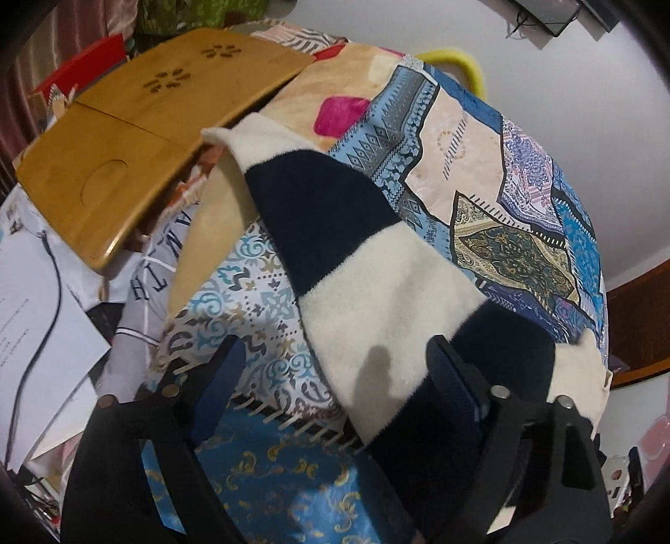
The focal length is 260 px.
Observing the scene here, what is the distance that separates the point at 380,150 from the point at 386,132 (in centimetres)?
2.4

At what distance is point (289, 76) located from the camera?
1.080 feet

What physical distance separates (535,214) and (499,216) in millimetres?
113

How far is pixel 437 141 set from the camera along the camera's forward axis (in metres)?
0.344

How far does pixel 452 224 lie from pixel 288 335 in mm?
263

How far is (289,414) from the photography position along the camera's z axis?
135 millimetres

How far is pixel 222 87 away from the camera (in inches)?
10.84

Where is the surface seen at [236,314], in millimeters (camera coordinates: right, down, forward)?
(-54, 24, 132)

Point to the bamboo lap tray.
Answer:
(125, 138)

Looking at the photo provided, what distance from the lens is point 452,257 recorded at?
0.870 feet

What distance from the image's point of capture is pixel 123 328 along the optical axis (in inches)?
6.20

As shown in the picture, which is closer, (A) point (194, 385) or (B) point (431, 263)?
(A) point (194, 385)

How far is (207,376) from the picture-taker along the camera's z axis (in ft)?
0.245

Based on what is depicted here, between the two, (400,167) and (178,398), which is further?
(400,167)

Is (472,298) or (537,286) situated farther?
(537,286)

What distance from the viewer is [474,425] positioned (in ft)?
0.203

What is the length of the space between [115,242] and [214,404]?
20.7cm

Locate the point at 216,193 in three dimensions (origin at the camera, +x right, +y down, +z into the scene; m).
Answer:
(-0.101, -0.065, 0.195)
